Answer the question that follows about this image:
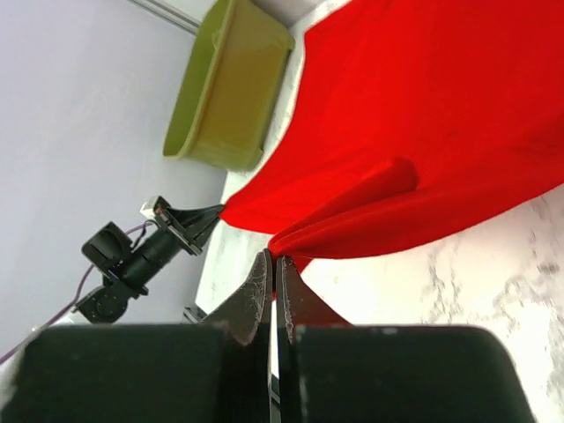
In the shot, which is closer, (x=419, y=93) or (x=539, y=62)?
(x=539, y=62)

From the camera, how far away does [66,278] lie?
0.795 metres

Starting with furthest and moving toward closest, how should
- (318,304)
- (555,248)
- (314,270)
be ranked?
(314,270), (555,248), (318,304)

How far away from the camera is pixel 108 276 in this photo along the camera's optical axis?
55.1cm

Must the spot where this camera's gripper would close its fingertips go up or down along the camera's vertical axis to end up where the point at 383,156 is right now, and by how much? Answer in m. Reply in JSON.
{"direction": "up", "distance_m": 0.091}

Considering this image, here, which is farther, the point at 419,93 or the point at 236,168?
the point at 236,168

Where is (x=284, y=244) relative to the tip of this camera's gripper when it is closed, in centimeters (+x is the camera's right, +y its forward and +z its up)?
(0.4, 0.2, 0.7)

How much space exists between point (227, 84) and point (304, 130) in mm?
198

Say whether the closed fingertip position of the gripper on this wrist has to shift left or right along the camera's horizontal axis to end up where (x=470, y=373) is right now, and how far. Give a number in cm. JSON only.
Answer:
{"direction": "right", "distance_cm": 1.9}

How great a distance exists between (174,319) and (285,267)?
900mm

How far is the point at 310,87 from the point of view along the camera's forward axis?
633mm

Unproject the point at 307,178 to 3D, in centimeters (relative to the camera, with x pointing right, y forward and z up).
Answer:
(4.1, 51.6, 5.1)

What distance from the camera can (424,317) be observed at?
0.344m

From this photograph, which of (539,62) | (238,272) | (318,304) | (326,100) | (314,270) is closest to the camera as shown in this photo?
(318,304)

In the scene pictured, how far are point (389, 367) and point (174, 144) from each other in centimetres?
92.0

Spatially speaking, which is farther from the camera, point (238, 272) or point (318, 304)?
point (238, 272)

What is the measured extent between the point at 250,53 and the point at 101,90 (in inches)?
15.10

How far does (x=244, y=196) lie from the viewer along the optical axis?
0.595 m

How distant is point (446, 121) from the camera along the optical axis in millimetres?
376

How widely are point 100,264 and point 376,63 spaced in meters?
0.530

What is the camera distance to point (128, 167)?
0.850m

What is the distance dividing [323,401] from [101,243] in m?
0.598

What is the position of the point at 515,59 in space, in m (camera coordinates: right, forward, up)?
(0.228, 0.331, 0.149)

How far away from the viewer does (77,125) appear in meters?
0.791

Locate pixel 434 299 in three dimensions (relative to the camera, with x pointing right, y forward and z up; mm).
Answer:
(153, 340, -86)

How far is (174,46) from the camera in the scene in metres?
0.888

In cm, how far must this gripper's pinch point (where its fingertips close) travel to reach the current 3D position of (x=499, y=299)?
24.1
